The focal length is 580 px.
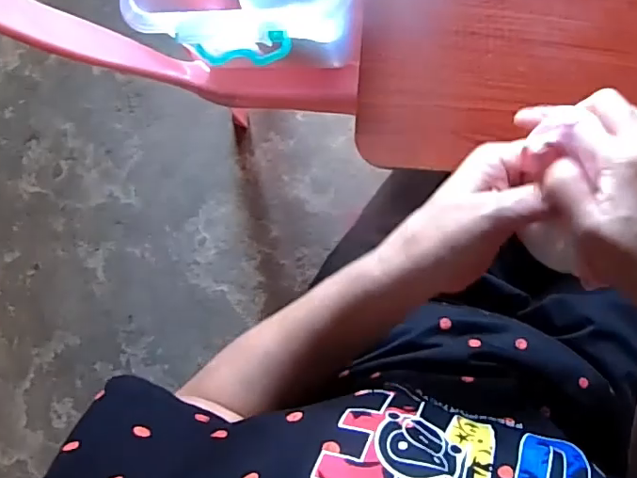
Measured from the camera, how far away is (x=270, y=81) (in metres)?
0.67

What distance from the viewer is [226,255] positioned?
1.13 metres

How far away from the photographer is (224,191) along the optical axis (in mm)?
1134

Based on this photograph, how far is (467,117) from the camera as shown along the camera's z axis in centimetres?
50.1

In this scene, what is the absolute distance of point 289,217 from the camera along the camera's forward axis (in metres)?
1.11

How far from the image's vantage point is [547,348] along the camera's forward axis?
44.6cm

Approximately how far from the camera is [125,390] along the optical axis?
0.35m
